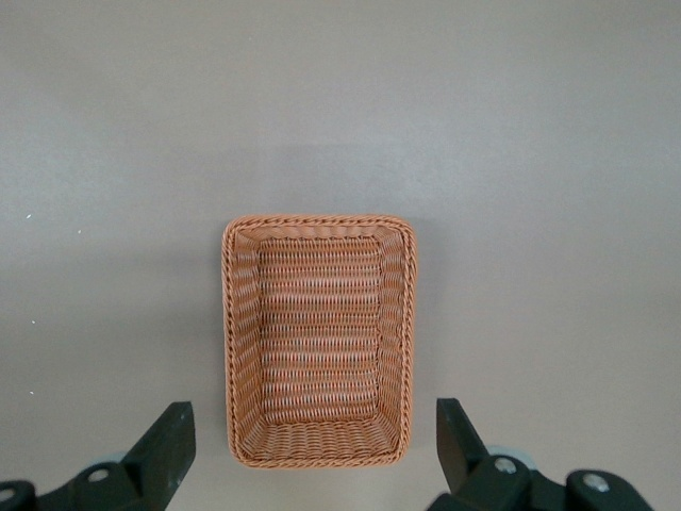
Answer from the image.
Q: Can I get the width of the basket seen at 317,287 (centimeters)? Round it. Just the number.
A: 24
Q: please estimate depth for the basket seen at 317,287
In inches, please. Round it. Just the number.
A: 23
